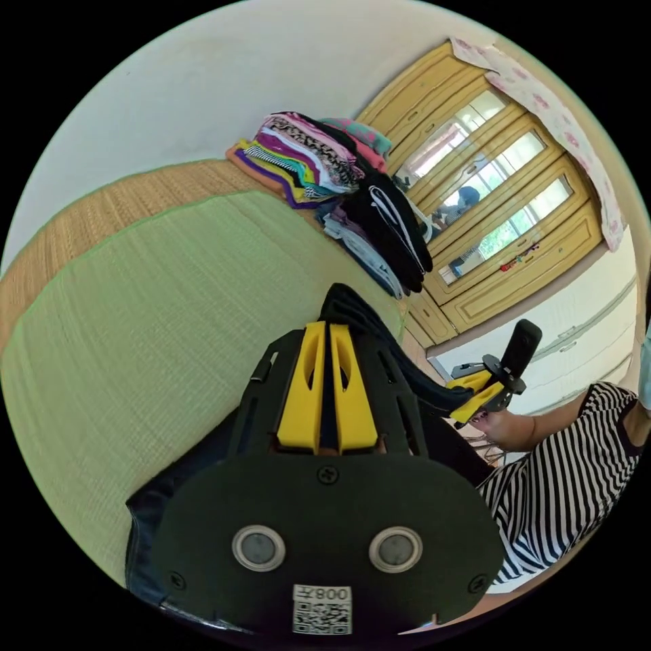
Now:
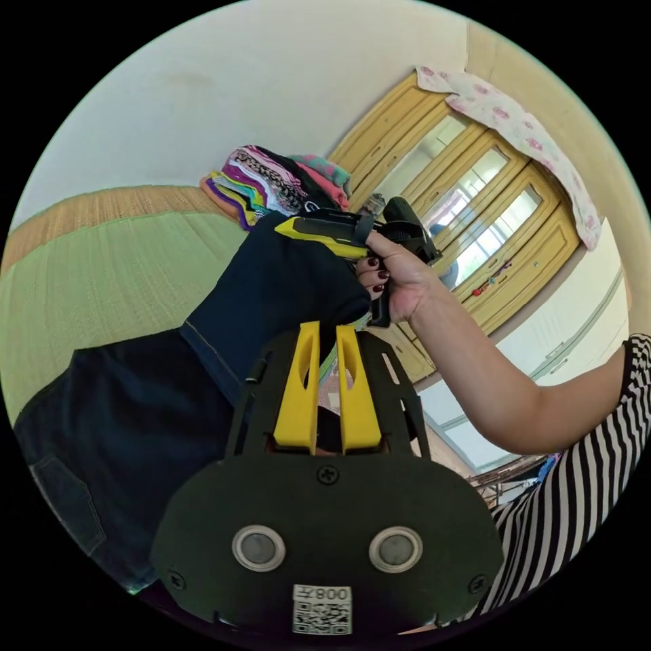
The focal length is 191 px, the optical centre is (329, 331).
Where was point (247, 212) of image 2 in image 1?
[295, 189]
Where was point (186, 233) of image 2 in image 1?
[239, 224]
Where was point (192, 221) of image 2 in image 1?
[237, 206]
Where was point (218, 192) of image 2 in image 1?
[253, 165]
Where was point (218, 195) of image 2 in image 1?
[254, 168]
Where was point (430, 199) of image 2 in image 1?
[468, 172]
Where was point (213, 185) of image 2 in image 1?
[245, 157]
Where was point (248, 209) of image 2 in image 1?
[297, 185]
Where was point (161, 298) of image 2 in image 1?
[252, 320]
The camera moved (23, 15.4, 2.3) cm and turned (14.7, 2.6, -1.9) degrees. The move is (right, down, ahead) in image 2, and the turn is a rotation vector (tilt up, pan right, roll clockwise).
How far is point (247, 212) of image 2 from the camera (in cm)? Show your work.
In image 1: (295, 189)
Lens distortion: too large to triangulate
Estimated depth ≈ 74.4 cm
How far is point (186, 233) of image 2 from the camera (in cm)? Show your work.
In image 1: (239, 224)
Lens distortion: too large to triangulate
Estimated depth ≈ 52.6 cm
